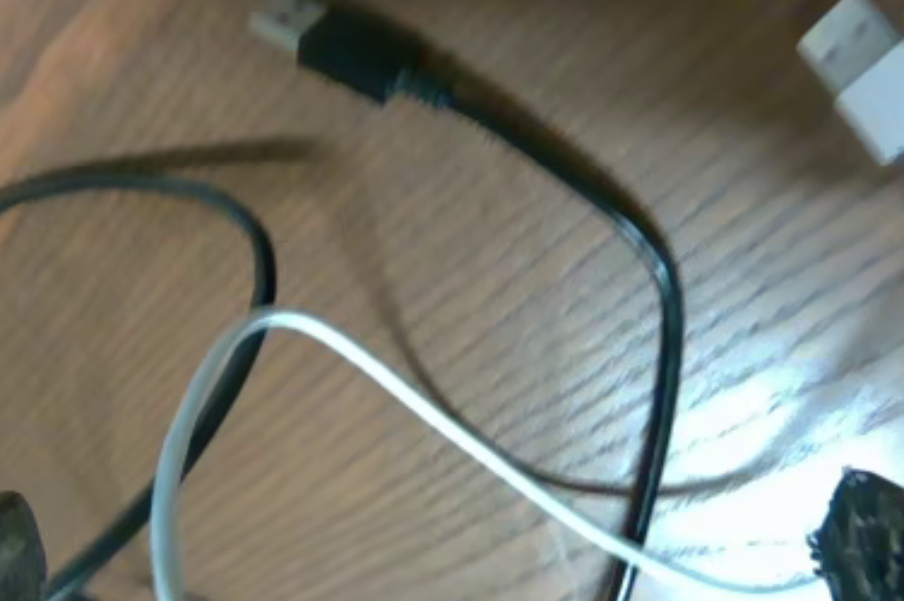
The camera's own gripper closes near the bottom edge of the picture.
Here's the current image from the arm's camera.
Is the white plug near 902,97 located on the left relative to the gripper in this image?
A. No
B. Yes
A.
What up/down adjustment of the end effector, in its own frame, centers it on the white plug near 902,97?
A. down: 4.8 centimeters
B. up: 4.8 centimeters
B.
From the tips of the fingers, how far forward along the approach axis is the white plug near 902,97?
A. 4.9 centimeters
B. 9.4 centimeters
A.
